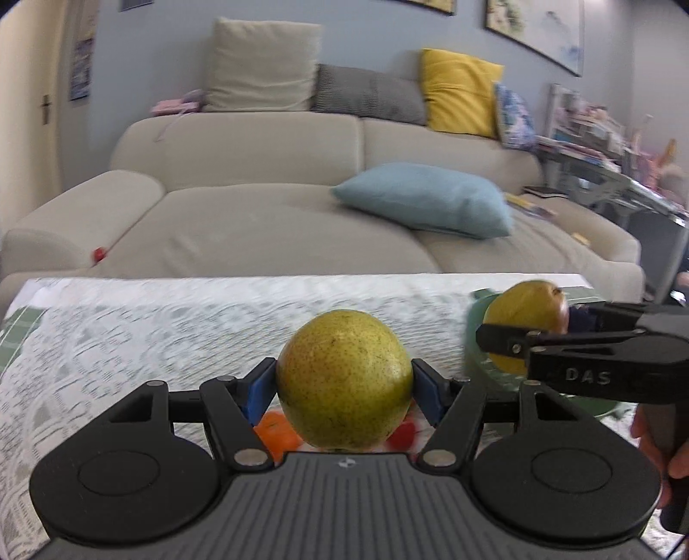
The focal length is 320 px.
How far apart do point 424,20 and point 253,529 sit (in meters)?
1.69

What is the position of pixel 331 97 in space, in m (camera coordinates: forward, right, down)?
(1.106, -0.058, -0.751)

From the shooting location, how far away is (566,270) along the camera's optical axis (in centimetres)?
72.6

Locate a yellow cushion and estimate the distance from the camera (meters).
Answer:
(458, 97), 1.169 meters

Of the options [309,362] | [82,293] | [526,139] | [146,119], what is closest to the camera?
[309,362]

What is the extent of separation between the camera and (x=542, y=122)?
142.0cm

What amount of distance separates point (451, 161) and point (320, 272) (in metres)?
0.98

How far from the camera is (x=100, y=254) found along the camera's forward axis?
54.2cm

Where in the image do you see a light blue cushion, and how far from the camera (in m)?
(426, 200), 0.722 m

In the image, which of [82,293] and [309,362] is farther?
[82,293]

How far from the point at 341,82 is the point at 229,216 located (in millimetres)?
815

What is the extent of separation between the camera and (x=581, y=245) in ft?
2.93

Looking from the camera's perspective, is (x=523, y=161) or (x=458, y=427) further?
(x=523, y=161)

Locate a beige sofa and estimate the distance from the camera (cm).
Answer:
[258,215], 70.9 cm

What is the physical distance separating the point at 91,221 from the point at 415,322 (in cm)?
75.0

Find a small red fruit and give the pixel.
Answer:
(402,435)

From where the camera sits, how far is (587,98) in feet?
4.45

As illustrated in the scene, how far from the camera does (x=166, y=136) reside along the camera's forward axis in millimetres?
957

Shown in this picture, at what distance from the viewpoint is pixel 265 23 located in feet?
2.97

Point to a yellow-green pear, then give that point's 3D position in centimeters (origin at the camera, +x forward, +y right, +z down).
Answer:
(344, 379), at (11.7, -0.1, 3.4)

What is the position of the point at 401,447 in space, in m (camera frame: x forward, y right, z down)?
(0.246, 0.047, 0.135)

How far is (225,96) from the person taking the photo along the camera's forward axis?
1.01 m

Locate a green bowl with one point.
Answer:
[478, 344]
